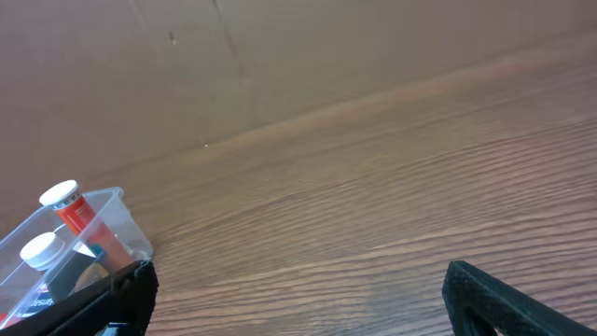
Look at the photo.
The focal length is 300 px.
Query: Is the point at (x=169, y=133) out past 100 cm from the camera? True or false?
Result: false
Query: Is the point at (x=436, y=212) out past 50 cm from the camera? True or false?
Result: false
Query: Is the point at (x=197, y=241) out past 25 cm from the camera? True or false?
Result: true
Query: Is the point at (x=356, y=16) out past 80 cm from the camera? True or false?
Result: false
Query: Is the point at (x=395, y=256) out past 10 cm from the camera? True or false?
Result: true
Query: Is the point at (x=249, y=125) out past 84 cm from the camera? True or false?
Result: false
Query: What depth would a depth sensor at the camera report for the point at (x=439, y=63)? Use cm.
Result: roughly 58.5 cm
